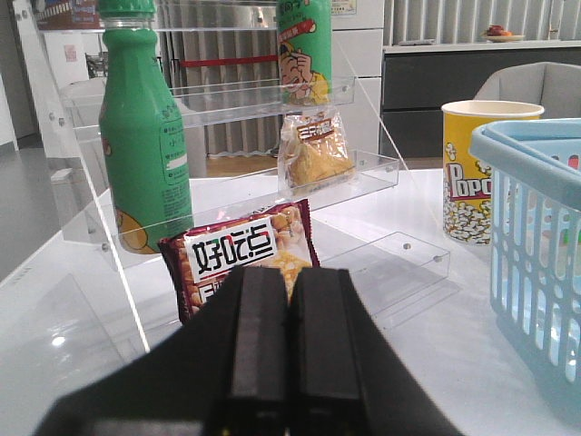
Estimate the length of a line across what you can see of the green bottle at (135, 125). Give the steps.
True span ≈ 6.5 cm
Edges: (99, 131), (182, 119)
Span in pixels = √((182 - 99)² + (131 - 119)²) = 84 px
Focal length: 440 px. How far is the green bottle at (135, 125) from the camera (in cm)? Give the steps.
Distance from the camera = focal length × true span / span in pixels = 440 × 6.5 / 84 = 34.0 cm
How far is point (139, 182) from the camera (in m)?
0.358
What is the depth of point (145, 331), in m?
0.446
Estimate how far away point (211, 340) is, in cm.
8.1
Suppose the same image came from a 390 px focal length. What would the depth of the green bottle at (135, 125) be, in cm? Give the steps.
Distance from the camera = focal length × true span / span in pixels = 390 × 6.5 / 84 = 30.2 cm
